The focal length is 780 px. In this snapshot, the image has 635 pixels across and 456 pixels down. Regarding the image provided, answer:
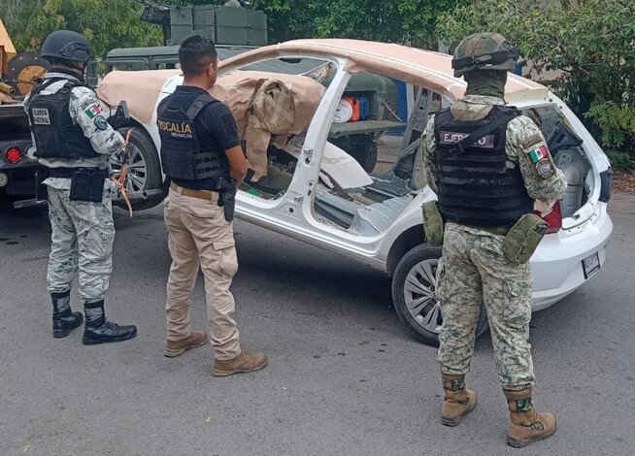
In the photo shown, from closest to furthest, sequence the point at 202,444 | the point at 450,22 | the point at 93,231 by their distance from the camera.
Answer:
the point at 202,444
the point at 93,231
the point at 450,22

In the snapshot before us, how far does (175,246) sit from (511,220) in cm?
188

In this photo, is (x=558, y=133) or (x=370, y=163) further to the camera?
(x=370, y=163)

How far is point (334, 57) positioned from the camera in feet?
16.4

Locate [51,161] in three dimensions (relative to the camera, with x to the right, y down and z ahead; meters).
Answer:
(-1.56, -0.39, 4.57)

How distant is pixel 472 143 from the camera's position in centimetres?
334

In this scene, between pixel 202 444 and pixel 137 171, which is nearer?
pixel 202 444

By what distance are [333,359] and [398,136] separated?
9.78 ft

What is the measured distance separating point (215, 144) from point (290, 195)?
1.15m

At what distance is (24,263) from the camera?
627 cm

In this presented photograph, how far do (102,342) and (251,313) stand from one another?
101 cm

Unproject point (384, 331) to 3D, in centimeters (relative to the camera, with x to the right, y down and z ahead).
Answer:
(42, 66, 492)

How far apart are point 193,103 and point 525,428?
2252 millimetres

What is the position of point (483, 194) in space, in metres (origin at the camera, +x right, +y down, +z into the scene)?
(0.73, -0.15, 3.41)

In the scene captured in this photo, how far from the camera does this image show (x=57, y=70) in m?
4.55

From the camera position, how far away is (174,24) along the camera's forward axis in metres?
11.5

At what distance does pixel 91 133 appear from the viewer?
14.5 feet

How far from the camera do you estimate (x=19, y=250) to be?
6.61 metres

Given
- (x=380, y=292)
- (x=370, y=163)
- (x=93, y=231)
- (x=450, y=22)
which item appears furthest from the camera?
(x=450, y=22)

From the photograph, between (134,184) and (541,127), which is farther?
(134,184)

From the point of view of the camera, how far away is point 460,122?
3.39 m

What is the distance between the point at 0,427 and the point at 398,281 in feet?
7.58

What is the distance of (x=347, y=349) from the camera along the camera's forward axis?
4.63 metres
